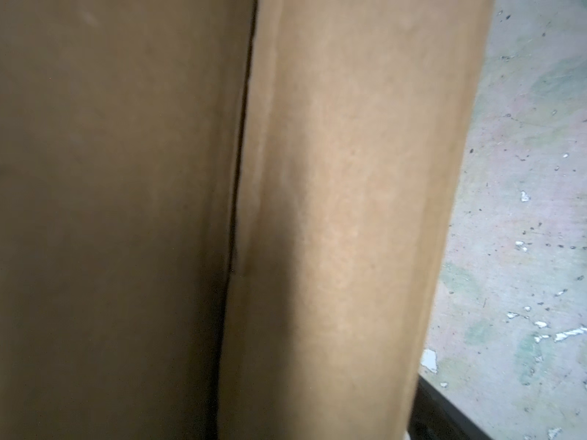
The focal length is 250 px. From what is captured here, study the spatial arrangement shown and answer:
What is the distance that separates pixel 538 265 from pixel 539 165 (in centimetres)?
6.3

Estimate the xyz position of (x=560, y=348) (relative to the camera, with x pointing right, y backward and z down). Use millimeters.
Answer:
(179, -166, 80)

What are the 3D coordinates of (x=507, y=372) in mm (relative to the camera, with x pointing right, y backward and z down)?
(153, -174, 102)

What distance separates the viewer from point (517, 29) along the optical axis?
0.616ft

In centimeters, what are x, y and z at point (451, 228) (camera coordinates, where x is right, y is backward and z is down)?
(12.0, -19.3, 0.7)

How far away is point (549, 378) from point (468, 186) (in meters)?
0.133

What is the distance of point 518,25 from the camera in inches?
7.40

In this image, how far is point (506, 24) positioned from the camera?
7.49 inches

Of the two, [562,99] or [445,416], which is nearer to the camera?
[445,416]

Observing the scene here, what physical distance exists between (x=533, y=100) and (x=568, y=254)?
9.9 centimetres

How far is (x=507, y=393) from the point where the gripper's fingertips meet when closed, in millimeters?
188

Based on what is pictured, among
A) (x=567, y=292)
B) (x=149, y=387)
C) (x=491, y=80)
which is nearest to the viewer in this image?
(x=149, y=387)

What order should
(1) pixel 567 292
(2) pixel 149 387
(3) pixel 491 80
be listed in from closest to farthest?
1. (2) pixel 149 387
2. (1) pixel 567 292
3. (3) pixel 491 80

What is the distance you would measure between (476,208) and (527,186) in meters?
0.031

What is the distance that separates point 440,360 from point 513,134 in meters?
0.163

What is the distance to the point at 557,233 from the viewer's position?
0.562ft

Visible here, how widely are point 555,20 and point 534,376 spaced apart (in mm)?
222

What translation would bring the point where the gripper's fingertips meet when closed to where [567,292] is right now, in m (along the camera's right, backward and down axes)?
(0.185, -0.077, -0.014)

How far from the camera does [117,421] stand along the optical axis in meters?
0.045

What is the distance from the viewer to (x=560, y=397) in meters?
0.163

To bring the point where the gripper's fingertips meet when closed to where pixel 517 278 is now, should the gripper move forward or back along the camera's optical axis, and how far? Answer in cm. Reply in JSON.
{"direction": "forward", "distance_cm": 8.7}

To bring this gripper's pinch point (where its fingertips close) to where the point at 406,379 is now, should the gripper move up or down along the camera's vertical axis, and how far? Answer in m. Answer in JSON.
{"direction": "up", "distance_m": 0.025}

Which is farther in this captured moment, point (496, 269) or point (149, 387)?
point (496, 269)

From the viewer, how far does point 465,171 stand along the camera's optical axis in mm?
192

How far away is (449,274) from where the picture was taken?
19.1cm

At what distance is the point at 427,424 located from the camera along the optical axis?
6.3 cm

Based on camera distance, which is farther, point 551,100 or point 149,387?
point 551,100
